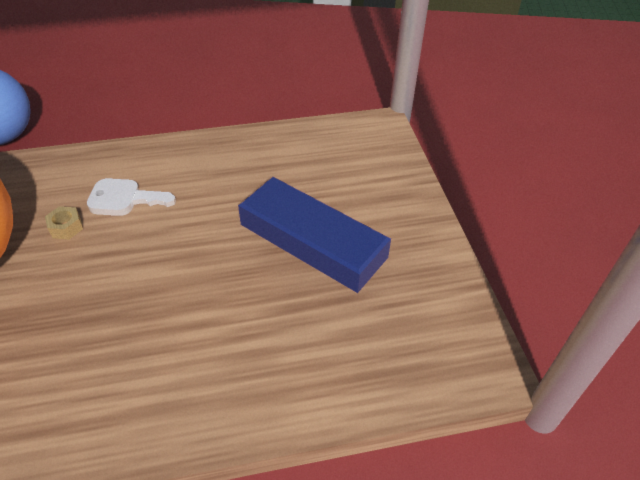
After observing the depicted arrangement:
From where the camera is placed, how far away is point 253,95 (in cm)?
33.4

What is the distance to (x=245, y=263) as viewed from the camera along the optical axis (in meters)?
0.236

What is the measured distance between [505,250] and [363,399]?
0.341 feet

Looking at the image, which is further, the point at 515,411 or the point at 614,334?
the point at 515,411

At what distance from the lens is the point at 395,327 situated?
0.216 m

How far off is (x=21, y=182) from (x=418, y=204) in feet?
0.608

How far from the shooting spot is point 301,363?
0.206 meters

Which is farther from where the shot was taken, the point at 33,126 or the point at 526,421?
the point at 33,126

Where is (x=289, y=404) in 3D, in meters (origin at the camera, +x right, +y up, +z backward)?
(-0.010, -0.056, -0.195)

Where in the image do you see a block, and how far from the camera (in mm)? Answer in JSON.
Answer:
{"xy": [315, 233], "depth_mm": 228}

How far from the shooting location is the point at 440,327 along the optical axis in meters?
0.216

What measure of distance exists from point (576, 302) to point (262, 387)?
13.5 cm

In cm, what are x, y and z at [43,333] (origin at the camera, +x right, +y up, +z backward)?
(-10.3, -3.5, -21.3)

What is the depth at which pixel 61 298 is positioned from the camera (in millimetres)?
223

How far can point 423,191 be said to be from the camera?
266 millimetres

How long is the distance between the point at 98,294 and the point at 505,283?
0.168 m

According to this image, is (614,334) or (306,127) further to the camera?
(306,127)

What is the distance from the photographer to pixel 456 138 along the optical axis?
1.015 ft
